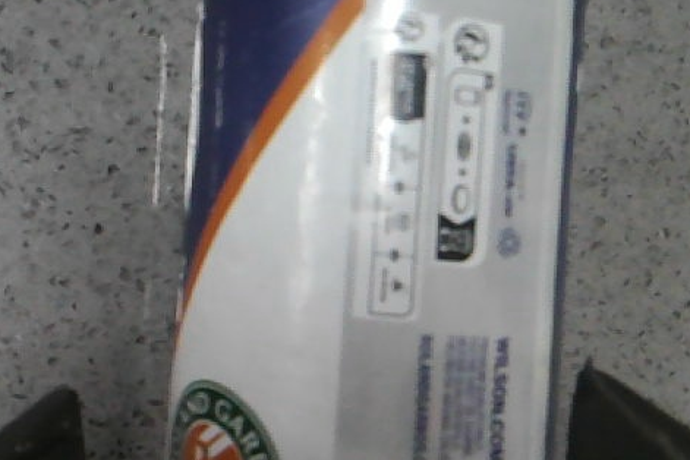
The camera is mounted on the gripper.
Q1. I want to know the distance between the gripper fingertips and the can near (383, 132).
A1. 5.0 cm

